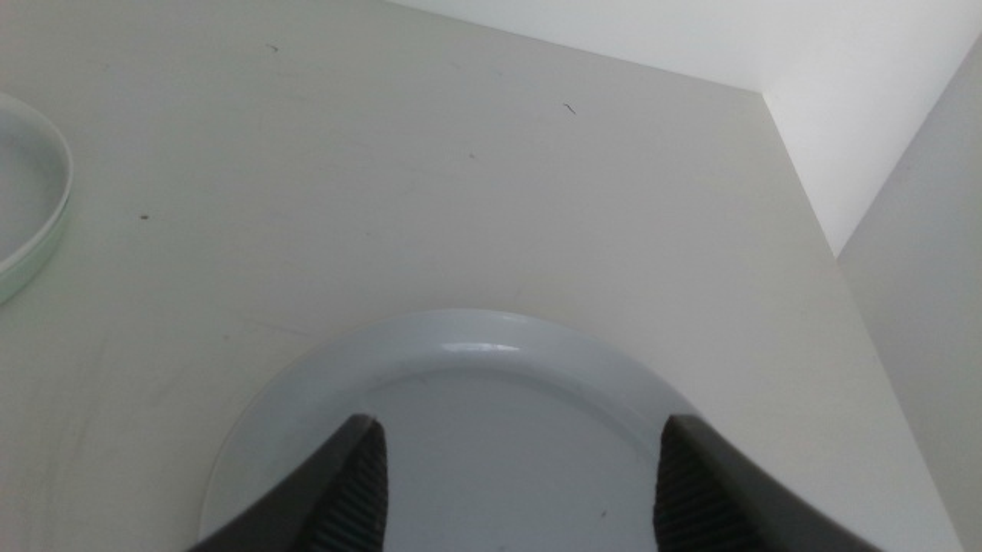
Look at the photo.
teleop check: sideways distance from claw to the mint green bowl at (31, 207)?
left by 21.9 centimeters
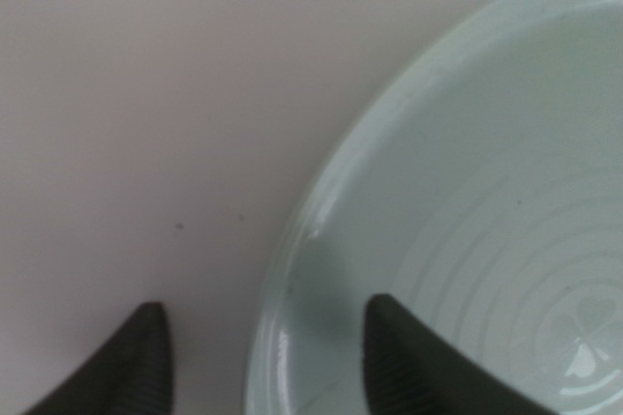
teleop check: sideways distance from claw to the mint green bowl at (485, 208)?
right by 5.2 centimeters
